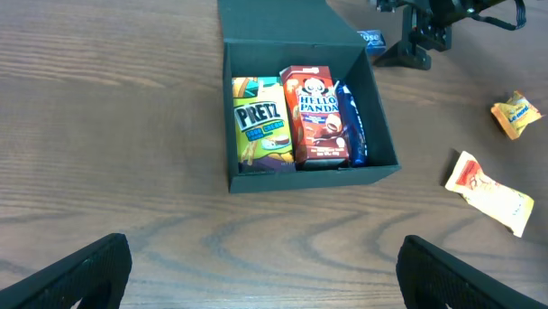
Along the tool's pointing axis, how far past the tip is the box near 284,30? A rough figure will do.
About 15 in.
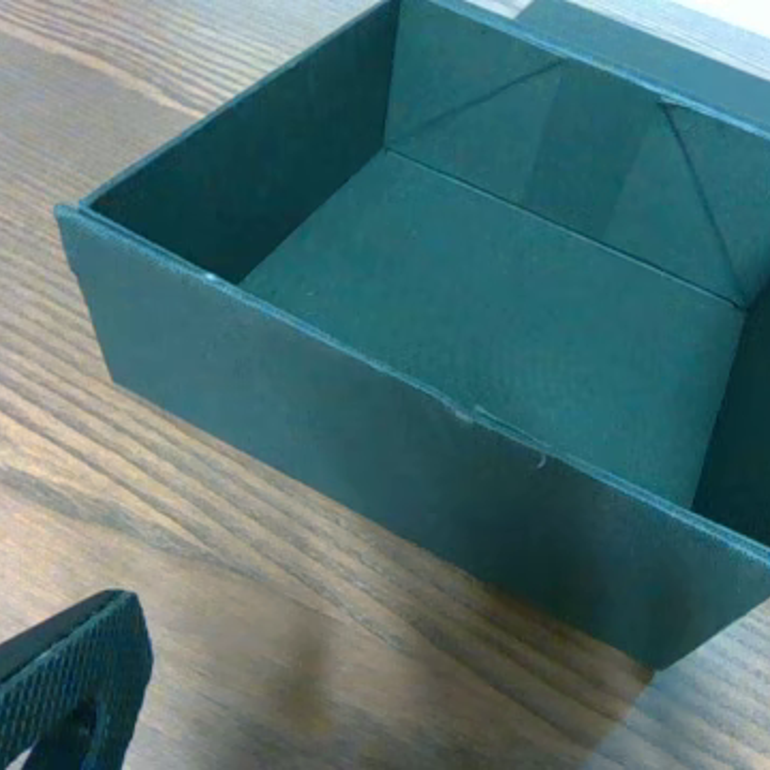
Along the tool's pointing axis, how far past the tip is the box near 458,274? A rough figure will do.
About 9 in.
